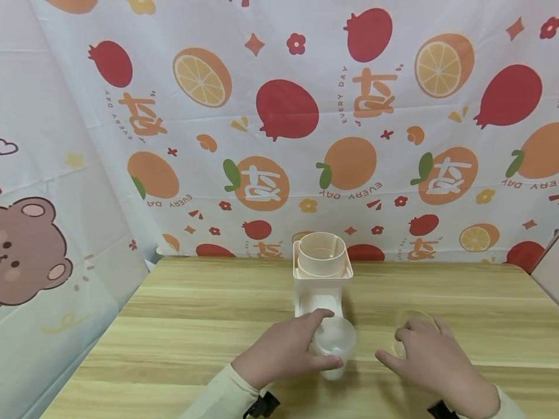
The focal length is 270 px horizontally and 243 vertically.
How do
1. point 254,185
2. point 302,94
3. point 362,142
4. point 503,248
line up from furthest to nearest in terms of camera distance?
point 503,248 → point 254,185 → point 362,142 → point 302,94

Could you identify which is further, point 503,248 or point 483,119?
point 503,248

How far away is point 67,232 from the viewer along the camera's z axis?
21.25 inches

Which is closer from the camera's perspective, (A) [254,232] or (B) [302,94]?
(B) [302,94]

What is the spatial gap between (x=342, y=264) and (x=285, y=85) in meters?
0.37

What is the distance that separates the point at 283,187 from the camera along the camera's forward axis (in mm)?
617

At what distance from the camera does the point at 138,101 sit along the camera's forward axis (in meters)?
0.53

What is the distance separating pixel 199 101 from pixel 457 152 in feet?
1.74

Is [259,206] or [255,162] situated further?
[259,206]

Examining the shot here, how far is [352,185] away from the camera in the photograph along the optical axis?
1.966 feet

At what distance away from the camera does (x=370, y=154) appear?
21.65 inches

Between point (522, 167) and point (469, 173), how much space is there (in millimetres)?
117

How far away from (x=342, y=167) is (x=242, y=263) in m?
0.41

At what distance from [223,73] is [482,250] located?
0.79 meters

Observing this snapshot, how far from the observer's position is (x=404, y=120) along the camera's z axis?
0.50 metres

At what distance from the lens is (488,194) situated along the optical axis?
0.61 metres

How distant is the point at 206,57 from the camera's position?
1.542 ft

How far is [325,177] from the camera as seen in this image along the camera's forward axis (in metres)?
0.59

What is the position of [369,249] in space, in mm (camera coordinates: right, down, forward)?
(244, 120, 731)

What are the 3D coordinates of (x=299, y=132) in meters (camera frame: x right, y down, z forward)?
(0.038, -0.165, 0.529)

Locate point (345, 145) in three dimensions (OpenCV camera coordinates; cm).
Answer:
(13.3, -14.3, 54.1)

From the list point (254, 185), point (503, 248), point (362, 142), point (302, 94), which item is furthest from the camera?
point (503, 248)

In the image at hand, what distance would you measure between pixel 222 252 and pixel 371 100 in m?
0.57
